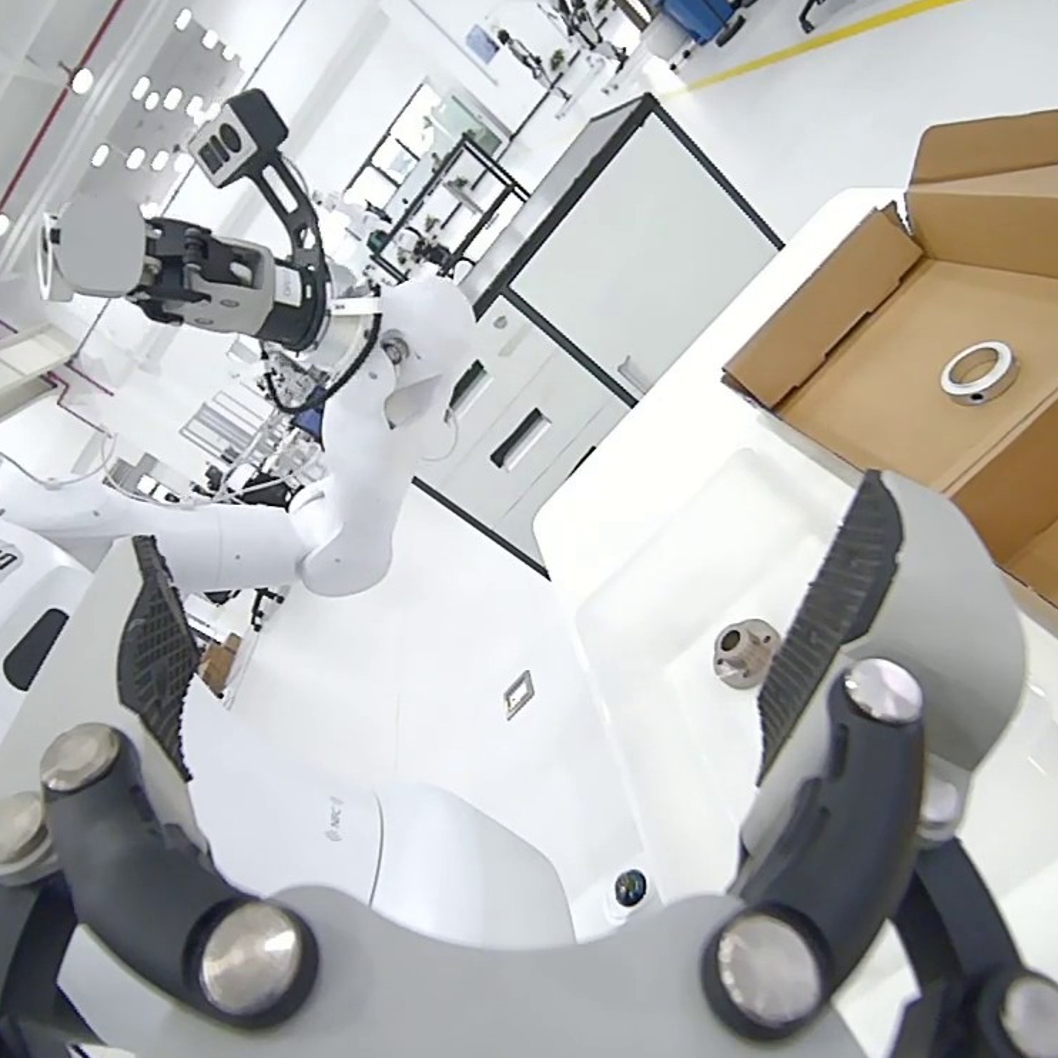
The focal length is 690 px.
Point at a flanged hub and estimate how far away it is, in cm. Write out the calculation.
Position in the image: (746, 646)
Edges: (729, 686), (755, 619)
Size in the image = sqrt((755 - 729)^2 + (686 - 619)^2) = 72 px
True size ≈ 5.3 cm
Depth = focal length * true size / size in the image = 690 * 5.3 / 72 = 50.8 cm
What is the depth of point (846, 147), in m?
2.502
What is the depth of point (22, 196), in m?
5.401
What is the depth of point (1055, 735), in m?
0.329
